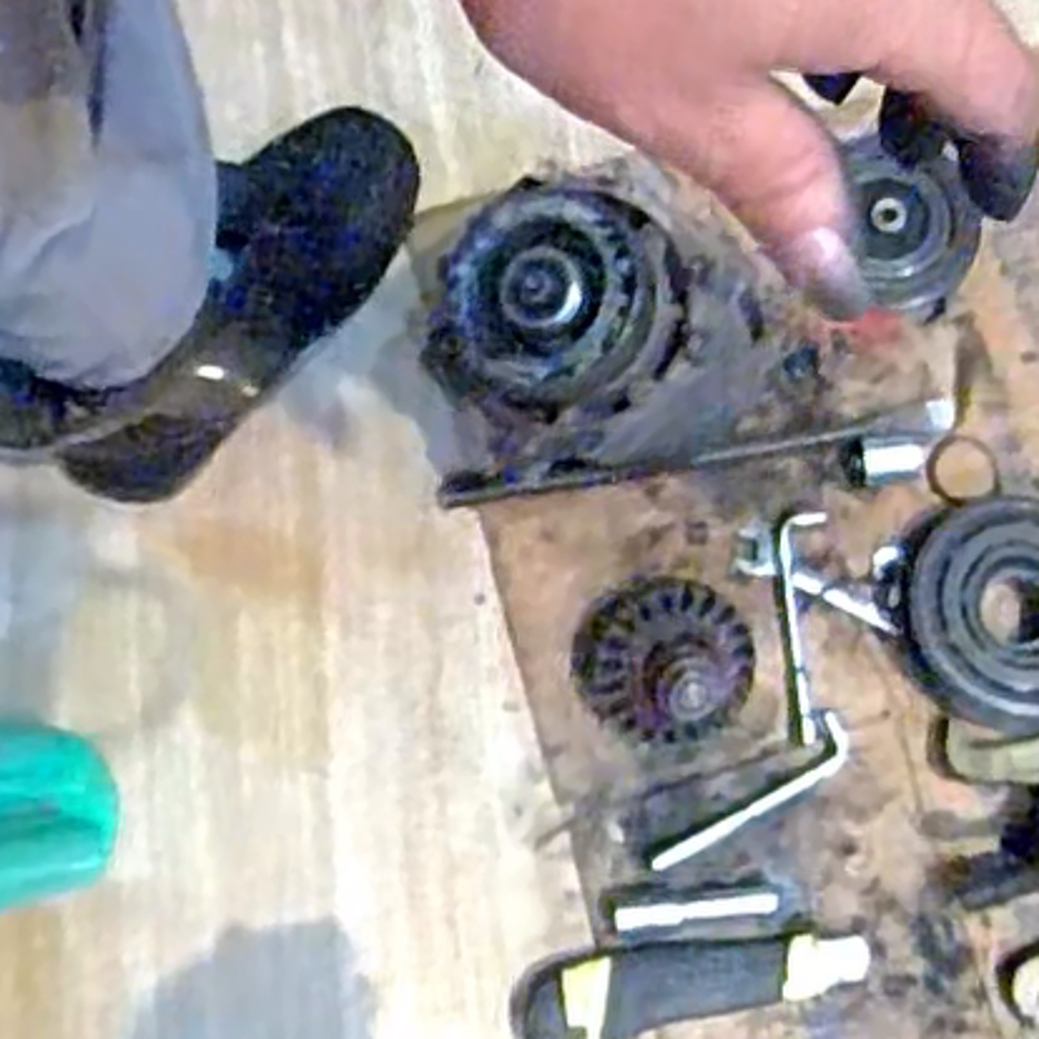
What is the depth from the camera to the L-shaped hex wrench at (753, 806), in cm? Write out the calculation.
Edges: (661, 874), (845, 729)
Real span across the view ≈ 11.4 cm
Span in the image = √((845 - 661)² + (874 - 729)²) = 234 px
Focal length ≈ 1470 px
Depth = focal length × real span / span in the image = 1470 × 11.4 / 234 = 71.6 cm
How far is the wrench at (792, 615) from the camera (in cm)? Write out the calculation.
Edges: (801, 509), (789, 743)
Real span across the view ≈ 11.9 cm
Span in the image = √((801 - 789)² + (743 - 509)²) = 234 px
Depth = focal length × real span / span in the image = 1470 × 11.9 / 234 = 74.8 cm
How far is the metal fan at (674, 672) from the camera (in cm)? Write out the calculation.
Edges: (570, 662), (755, 662)
Real span across the view ≈ 8.9 cm
Span in the image = 755 - 570 = 185 px
Depth = focal length × real span / span in the image = 1470 × 8.9 / 185 = 70.7 cm
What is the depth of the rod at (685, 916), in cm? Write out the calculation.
Edges: (611, 921), (779, 903)
Real span across the view ≈ 8.0 cm
Span in the image = √((779 - 611)² + (921 - 903)²) = 169 px
Depth = focal length × real span / span in the image = 1470 × 8.0 / 169 = 69.6 cm
